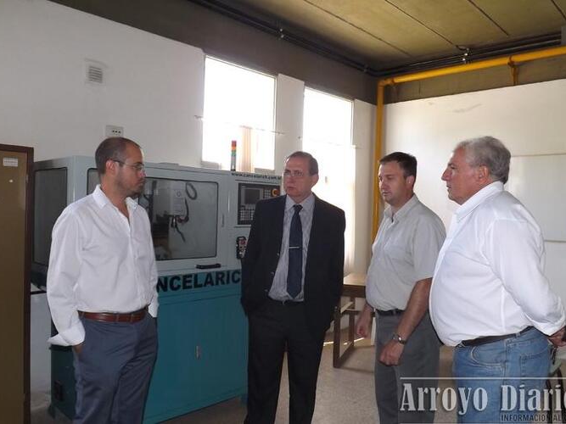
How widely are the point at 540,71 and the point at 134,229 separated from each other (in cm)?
426

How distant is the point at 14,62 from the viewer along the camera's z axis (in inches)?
109

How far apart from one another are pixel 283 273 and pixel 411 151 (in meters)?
3.59

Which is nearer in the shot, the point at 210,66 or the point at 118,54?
the point at 118,54

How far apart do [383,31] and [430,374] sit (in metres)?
3.50

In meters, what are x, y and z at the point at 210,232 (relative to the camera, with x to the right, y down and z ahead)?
(-0.45, 0.13, 2.83)

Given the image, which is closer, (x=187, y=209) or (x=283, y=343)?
(x=283, y=343)

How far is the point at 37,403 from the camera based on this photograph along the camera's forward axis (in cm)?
284

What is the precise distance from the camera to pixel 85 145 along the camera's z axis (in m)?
3.08

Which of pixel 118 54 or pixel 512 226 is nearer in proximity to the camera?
pixel 512 226

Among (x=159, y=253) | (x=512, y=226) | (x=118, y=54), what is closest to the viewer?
(x=512, y=226)

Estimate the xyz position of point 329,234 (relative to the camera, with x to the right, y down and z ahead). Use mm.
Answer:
(234, 113, 2248)

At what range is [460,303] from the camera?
1.50 meters

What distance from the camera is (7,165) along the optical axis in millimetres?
2468

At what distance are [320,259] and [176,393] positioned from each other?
1.24 meters

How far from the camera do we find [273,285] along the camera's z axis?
2161mm

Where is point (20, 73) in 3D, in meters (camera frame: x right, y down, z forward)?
(-1.61, -0.85, 2.79)

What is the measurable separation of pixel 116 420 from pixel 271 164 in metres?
2.79

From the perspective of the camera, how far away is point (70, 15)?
2972mm

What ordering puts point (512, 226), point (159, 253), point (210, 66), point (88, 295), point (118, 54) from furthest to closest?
1. point (210, 66)
2. point (118, 54)
3. point (159, 253)
4. point (88, 295)
5. point (512, 226)

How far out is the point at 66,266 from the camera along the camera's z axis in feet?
5.75

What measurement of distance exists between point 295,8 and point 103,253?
298 centimetres

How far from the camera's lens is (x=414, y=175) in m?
2.11
